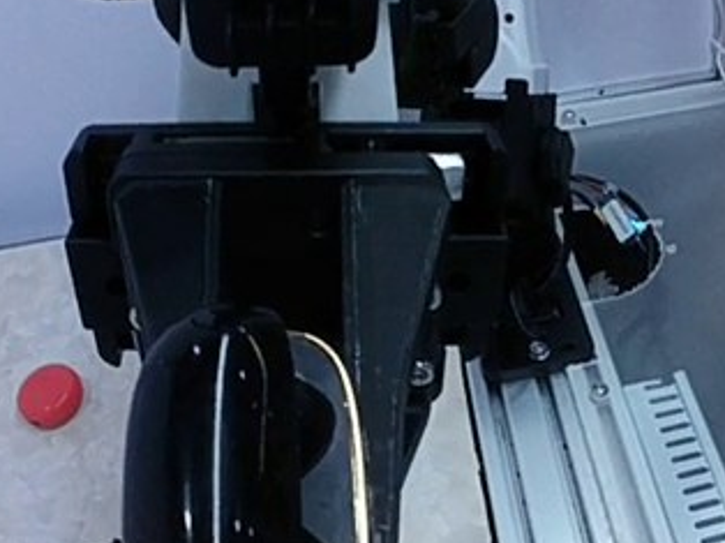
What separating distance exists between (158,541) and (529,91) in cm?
40.5

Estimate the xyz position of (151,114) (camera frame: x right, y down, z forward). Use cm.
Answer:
(-19.1, -13.8, 70.8)

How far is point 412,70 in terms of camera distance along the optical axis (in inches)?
11.55

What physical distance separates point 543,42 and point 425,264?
1.911 ft

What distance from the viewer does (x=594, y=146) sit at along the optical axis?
647 mm

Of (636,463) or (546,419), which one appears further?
(546,419)

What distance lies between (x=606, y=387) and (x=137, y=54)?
0.471 metres

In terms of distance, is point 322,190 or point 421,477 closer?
point 322,190

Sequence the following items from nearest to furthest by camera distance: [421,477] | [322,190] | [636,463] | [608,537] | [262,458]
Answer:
[262,458], [322,190], [608,537], [636,463], [421,477]

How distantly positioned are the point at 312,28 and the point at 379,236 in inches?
1.62

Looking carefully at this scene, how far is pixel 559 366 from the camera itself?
1.578 feet

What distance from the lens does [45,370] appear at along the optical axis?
0.547 m

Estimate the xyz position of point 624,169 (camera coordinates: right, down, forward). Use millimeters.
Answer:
(206, -78, 616)

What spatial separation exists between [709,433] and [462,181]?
0.325 m

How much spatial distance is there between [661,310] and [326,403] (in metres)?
0.441

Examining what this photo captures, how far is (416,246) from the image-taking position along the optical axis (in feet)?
0.497

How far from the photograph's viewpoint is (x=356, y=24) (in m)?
0.133

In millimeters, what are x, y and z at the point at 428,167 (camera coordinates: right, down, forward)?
(13, -21, 160)

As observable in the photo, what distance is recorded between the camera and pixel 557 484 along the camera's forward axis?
0.428 meters

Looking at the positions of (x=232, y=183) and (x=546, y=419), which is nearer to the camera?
(x=232, y=183)

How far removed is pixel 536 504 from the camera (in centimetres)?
42.0

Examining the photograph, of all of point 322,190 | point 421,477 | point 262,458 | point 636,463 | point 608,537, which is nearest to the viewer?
point 262,458

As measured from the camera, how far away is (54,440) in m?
0.519
